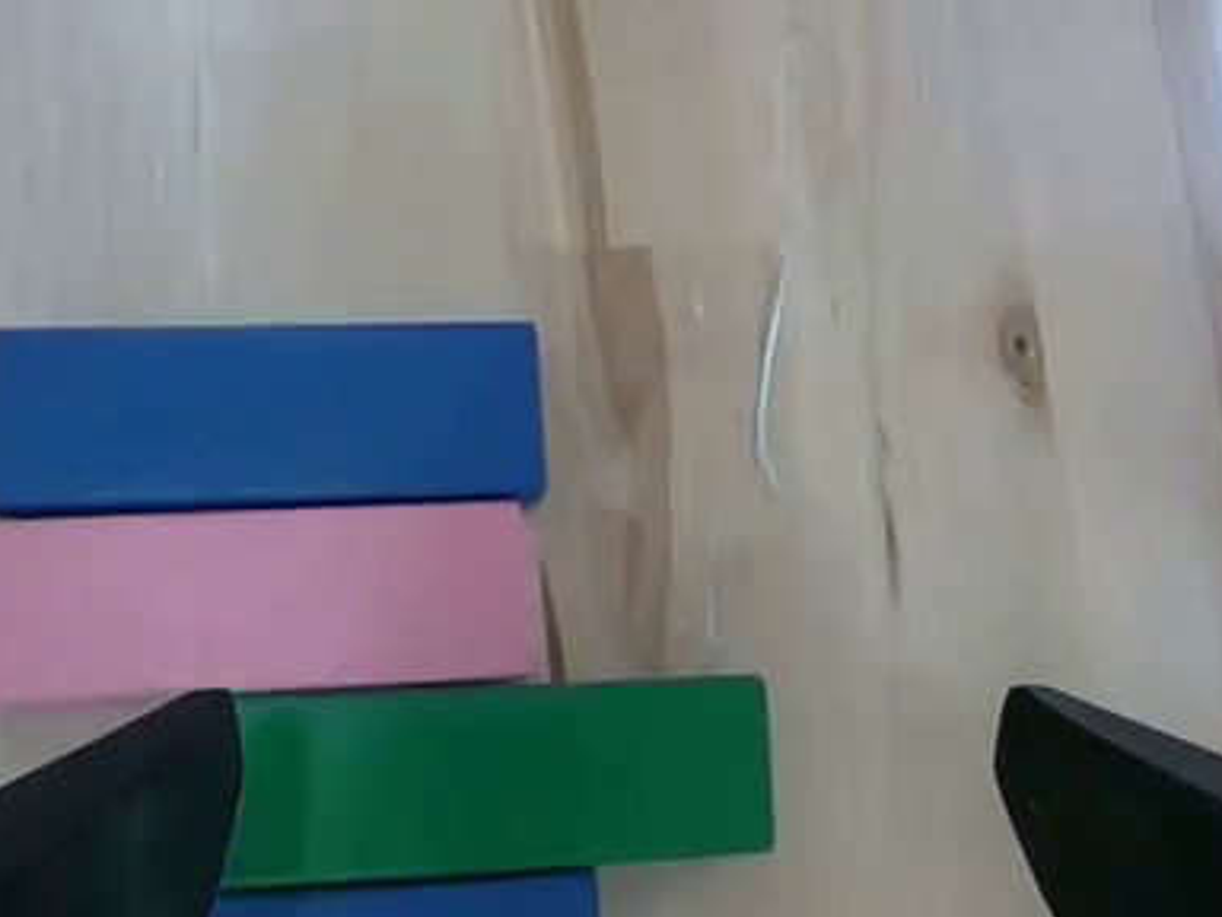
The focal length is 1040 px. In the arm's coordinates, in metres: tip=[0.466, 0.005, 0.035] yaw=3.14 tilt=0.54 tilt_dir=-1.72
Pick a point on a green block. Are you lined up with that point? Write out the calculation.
Green block: at (510, 778)
Going straight down, the gripper lands at: (603, 743)
Gap right in the image: about -0.012 m
Gap up in the image: about -0.004 m
Image right, in the arm's axes = (cos(yaw), sin(yaw)) = (cos(3.14), sin(3.14)) = (-1.000, 0.002)
Image up, in the arm's axes = (-sin(yaw), cos(yaw)) = (-0.002, -1.000)
Move = gap right * image right + gap up * image up = -0.012 * (-1.000, 0.002) + (-0.004) * (-0.002, -1.000) = (0.012, 0.004) m
Target = tip + move = (0.466, 0.005) + (0.012, 0.004) = (0.478, 0.009) m
Distance to move = sqrt(0.012^2 + 0.004^2) = 0.013 m
Lined up (within 0.02 m)? 0.013 < 0.02, so yes
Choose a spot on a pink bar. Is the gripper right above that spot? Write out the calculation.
Pink bar: at (278, 600)
Going straight down, the gripper lands at: (603, 743)
Gap right in the image: about -0.043 m
Gap up in the image: about 0.018 m
Image right, in the arm's axes = (cos(yaw), sin(yaw)) = (cos(3.14), sin(3.14)) = (-1.000, 0.002)
Image up, in the arm's axes = (-sin(yaw), cos(yaw)) = (-0.002, -1.000)
Move = gap right * image right + gap up * image up = -0.043 * (-1.000, 0.002) + 0.018 * (-0.002, -1.000) = (0.043, -0.018) m
Target = tip + move = (0.466, 0.005) + (0.043, -0.018) = (0.509, -0.013) m
Distance to move = sqrt(0.043^2 + (-0.018)^2) = 0.047 m
Lined up (within 0.02 m)? 0.047 >= 0.02, so no
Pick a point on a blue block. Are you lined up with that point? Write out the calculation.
Blue block: at (144, 418)
Going straight down, the gripper lands at: (603, 743)
Gap right in the image: about -0.061 m
Gap up in the image: about 0.042 m
Image right, in the arm's axes = (cos(yaw), sin(yaw)) = (cos(3.14), sin(3.14)) = (-1.000, 0.002)
Image up, in the arm's axes = (-sin(yaw), cos(yaw)) = (-0.002, -1.000)
Move = gap right * image right + gap up * image up = -0.061 * (-1.000, 0.002) + 0.042 * (-0.002, -1.000) = (0.061, -0.042) m
Target = tip + move = (0.466, 0.005) + (0.061, -0.042) = (0.527, -0.037) m
Distance to move = sqrt(0.061^2 + (-0.042)^2) = 0.074 m
Lined up (within 0.02 m)? 0.074 >= 0.02, so no
